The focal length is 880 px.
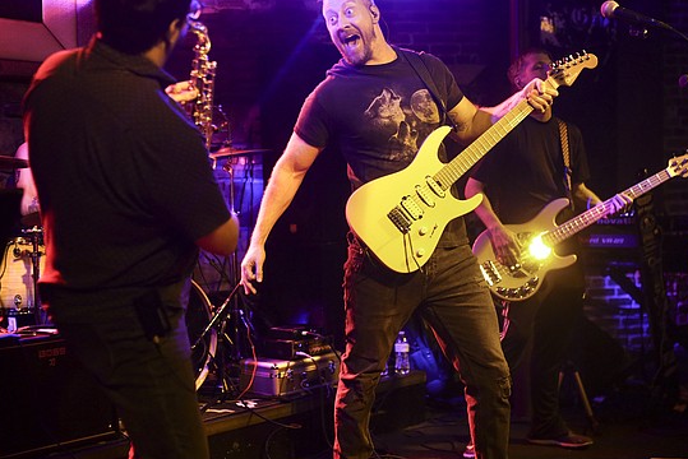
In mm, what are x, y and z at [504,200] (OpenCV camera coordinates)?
(978, -174, 5382)

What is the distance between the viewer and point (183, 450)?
7.84ft

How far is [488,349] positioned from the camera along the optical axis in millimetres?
3705

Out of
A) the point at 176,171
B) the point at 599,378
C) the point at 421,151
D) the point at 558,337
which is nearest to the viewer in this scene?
the point at 176,171

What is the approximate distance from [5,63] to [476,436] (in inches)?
151

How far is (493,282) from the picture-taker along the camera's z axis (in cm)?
514

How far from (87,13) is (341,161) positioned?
204 centimetres

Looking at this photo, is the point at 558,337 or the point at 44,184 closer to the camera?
the point at 44,184

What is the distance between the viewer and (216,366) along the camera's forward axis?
5548 mm

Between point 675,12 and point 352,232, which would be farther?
point 675,12

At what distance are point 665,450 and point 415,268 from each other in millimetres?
2533

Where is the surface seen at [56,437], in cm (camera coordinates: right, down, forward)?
(-136, 99, 408)

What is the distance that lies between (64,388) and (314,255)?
2443mm

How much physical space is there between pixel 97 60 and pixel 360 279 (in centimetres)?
173

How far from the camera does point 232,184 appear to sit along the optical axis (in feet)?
19.8

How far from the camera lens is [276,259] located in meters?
6.43

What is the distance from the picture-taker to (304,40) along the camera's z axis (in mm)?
6761

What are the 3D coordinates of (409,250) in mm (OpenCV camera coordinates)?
(273, 89, 3691)

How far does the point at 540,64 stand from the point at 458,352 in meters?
2.26

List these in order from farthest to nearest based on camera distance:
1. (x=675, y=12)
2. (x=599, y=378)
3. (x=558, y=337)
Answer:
1. (x=675, y=12)
2. (x=599, y=378)
3. (x=558, y=337)

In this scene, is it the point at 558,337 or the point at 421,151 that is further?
the point at 558,337

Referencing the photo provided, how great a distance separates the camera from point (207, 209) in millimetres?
2323

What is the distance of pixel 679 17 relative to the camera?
8.43 m
